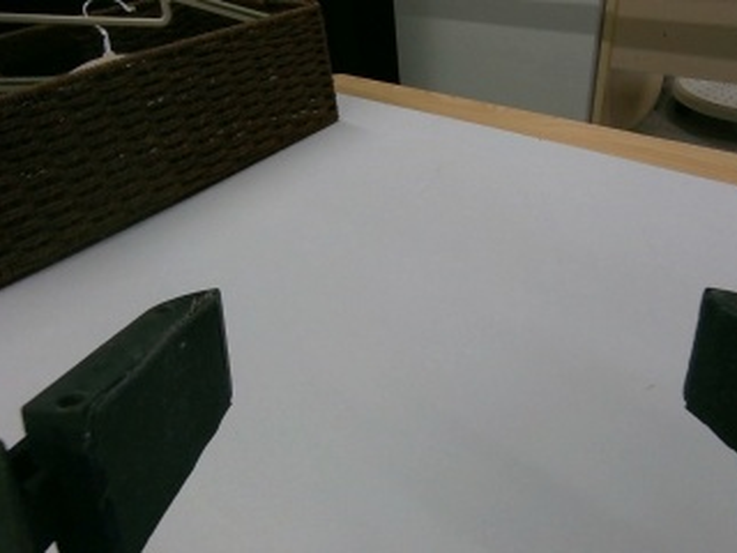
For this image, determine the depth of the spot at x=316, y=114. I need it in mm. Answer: About 530 mm.
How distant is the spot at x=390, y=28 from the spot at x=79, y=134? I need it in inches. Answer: Around 54 in, point to point.
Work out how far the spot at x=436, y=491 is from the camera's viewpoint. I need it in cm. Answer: Depth: 22 cm.
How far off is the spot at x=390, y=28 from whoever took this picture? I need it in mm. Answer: About 1543 mm from the camera.
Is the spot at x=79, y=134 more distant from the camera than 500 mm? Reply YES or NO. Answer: NO.
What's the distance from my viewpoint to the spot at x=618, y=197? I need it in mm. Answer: 370 mm, roughly.
